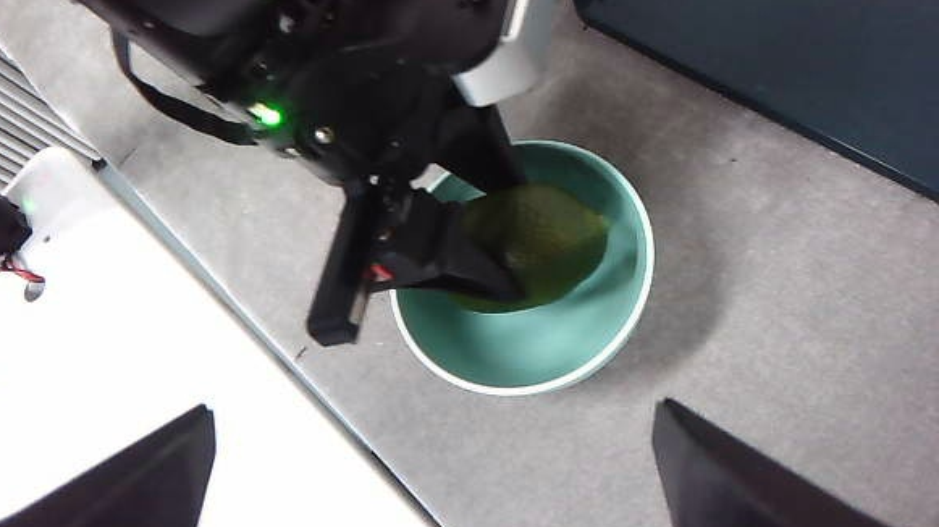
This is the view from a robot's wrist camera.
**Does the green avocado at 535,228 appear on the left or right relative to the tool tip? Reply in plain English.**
Measured against the claw, the green avocado at 535,228 lies right.

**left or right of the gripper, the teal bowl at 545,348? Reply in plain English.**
Measured against the claw, the teal bowl at 545,348 lies right.

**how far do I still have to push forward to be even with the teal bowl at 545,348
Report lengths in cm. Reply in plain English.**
Looking down the gripper's axis, the fingertips are behind the teal bowl at 545,348 by 20.4cm.

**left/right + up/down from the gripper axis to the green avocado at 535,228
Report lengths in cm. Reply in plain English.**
The alignment correction needed for the green avocado at 535,228 in the gripper's frame is 4.0cm right and 2.5cm down.

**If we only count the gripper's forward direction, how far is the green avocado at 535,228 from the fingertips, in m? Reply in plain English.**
In the pointing direction, the distance still to close between the jaws and the green avocado at 535,228 is 0.168m.

